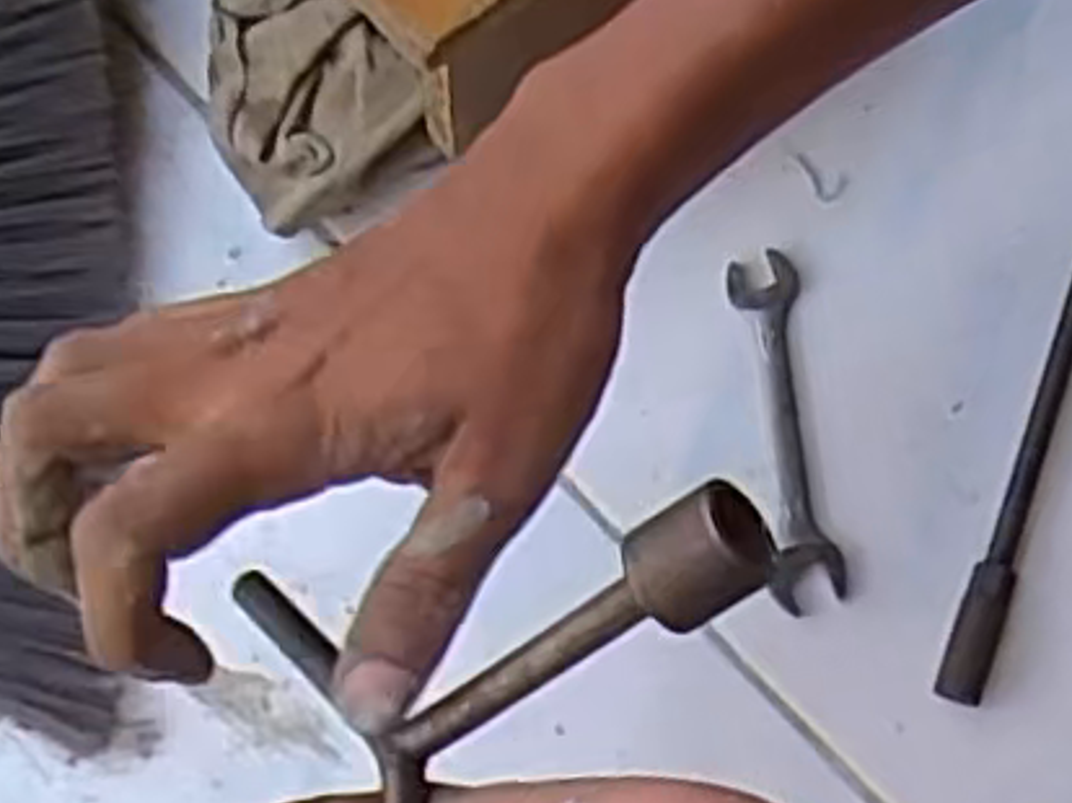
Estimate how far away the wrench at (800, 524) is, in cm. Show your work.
Edges: (742, 259), (797, 617)
True size across the view: about 13.3 cm
Size in the image = sqrt((797 - 742)^2 + (617 - 259)^2) = 362 px
Focal length: about 1490 px
Distance = focal length * true size / size in the image = 1490 * 13.3 / 362 = 54.7 cm
